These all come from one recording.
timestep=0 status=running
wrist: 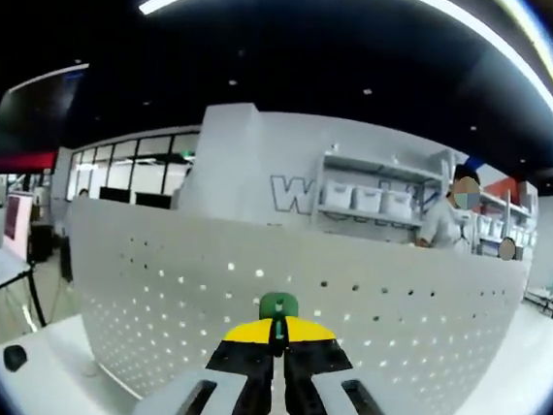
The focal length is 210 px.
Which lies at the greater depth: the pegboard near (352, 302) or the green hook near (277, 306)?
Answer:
The pegboard is farther.
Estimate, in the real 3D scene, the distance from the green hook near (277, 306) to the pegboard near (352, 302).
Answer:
6.7 cm or so.
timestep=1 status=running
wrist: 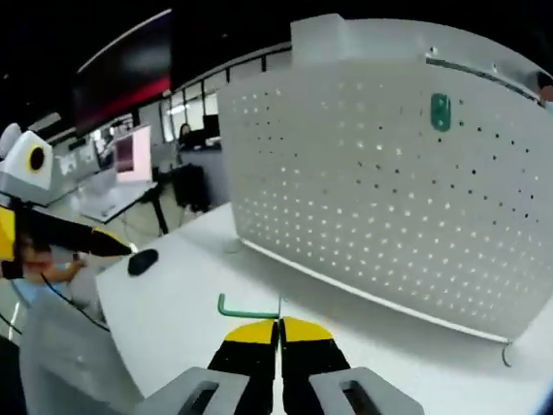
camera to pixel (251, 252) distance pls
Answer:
Roughly 47.5 cm.
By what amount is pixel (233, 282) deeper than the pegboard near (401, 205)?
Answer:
About 15.2 cm.
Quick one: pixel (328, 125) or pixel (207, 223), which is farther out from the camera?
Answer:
Pixel (207, 223), I'd say.
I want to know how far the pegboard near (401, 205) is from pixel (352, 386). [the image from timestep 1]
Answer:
approx 24.4 cm
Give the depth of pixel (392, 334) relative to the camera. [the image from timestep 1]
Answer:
It's roughly 24.2 cm from the lens.
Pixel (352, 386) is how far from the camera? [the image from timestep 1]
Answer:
Close to 4.6 cm.
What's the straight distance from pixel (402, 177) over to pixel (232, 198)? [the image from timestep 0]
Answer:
The distance is about 221.4 cm.
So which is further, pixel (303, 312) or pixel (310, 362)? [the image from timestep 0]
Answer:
It's pixel (303, 312).
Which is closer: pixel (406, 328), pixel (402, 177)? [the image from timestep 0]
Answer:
The closer one is pixel (406, 328).
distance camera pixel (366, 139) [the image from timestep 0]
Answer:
The depth is 250.6 cm.
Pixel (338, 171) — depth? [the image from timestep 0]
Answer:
It's 250.2 cm away.
